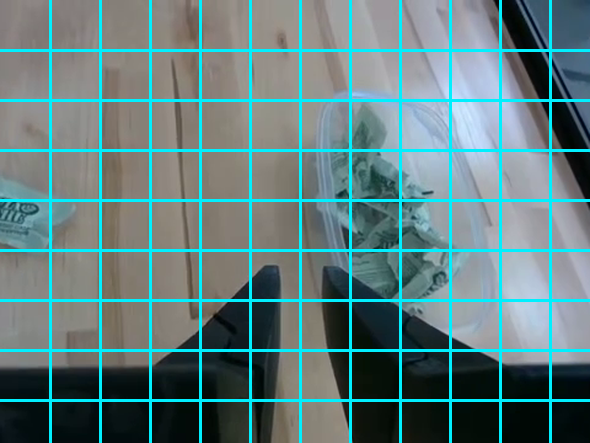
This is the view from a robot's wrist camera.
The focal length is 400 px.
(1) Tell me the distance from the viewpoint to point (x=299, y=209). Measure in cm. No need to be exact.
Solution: 25
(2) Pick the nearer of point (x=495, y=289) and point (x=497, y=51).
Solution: point (x=495, y=289)
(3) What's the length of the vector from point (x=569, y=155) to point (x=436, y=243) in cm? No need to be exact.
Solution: 26
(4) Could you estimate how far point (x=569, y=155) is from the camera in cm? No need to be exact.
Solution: 39
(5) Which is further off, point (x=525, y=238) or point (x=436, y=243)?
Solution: point (x=525, y=238)
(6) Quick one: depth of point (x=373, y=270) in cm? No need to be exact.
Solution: 23
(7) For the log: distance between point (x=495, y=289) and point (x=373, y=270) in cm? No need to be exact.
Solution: 12
